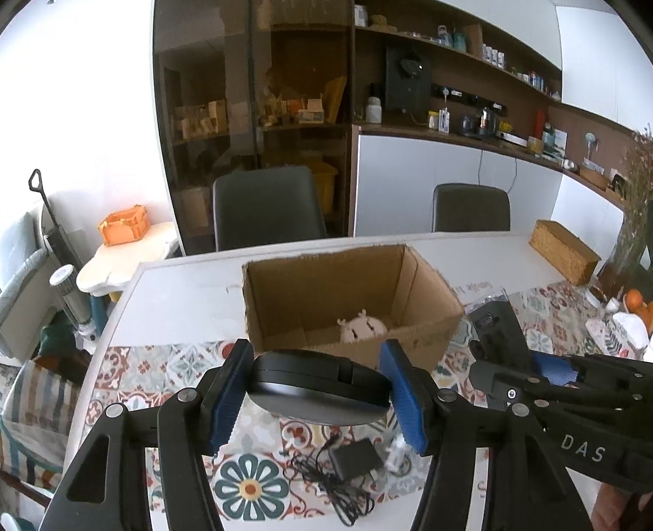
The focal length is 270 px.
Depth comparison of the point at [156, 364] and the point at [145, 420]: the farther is the point at [156, 364].
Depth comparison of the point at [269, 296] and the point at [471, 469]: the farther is the point at [269, 296].
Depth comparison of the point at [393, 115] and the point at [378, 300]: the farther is the point at [393, 115].
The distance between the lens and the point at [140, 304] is 47.3 cm.
